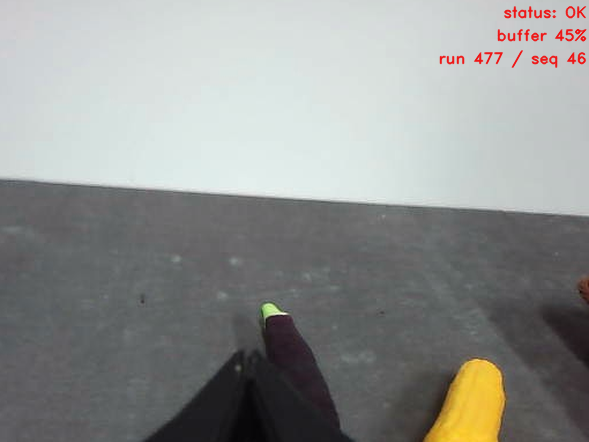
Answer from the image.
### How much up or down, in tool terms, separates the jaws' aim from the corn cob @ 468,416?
5.8 in down

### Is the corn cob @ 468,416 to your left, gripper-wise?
no

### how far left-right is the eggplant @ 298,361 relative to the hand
1.5 in to the right

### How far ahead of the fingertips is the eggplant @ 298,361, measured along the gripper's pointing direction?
8.8 in

